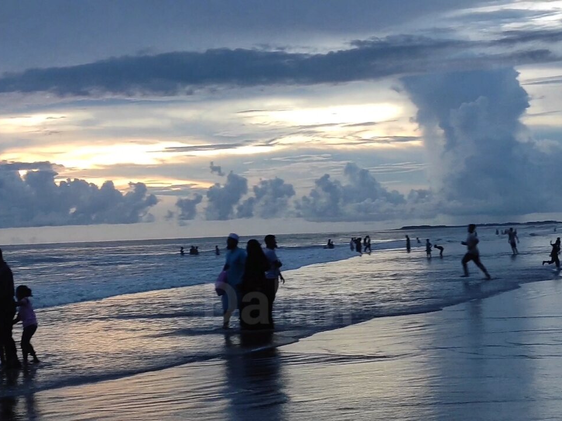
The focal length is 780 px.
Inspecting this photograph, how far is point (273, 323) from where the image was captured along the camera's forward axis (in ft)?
49.4

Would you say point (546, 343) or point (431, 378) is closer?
point (431, 378)

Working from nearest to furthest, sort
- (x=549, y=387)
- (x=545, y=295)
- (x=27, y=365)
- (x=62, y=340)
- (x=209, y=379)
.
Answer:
(x=549, y=387) → (x=209, y=379) → (x=27, y=365) → (x=62, y=340) → (x=545, y=295)

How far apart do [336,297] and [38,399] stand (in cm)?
1324

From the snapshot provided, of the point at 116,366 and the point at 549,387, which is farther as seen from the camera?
the point at 116,366

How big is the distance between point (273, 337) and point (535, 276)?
15.4 m

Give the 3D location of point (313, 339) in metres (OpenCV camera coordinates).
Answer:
(0.53, 2.11, 12.79)

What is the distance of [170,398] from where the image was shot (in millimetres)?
8373

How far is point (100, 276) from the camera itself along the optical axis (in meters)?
47.8

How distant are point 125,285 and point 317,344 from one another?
69.9 feet

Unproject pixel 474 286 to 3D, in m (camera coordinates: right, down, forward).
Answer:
(5.62, 2.22, 22.75)

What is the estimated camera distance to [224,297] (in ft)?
48.1

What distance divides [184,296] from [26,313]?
13.3 m

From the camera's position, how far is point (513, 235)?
153 feet

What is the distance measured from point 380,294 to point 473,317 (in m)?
6.96

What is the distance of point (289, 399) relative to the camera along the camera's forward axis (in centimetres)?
800

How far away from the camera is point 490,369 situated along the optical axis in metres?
9.15

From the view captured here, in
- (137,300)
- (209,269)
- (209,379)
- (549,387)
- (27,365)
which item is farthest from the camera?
(209,269)

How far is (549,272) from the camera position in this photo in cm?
2766

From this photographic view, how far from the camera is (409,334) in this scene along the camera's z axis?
496 inches

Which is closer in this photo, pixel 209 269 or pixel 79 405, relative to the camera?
pixel 79 405

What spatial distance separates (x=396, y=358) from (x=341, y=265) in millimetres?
34586

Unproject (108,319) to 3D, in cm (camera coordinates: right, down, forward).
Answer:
(-402, 255, 1820)
